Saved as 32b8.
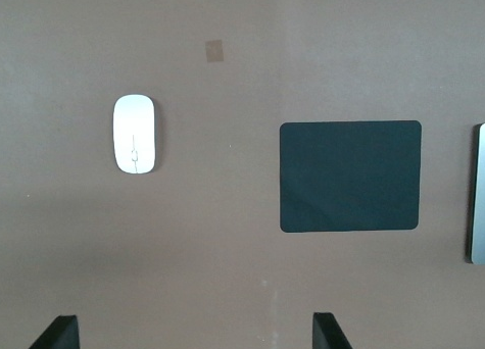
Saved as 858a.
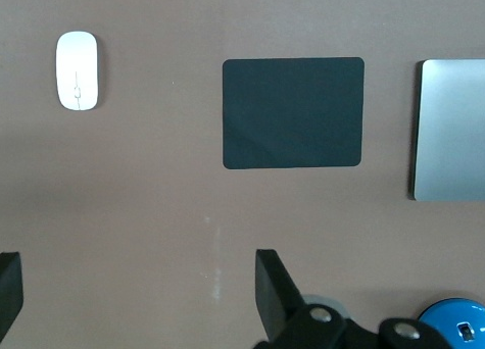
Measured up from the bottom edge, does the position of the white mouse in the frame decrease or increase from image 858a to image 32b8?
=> Decrease
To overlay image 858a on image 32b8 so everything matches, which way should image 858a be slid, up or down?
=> Down
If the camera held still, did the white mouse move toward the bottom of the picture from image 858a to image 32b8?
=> Yes
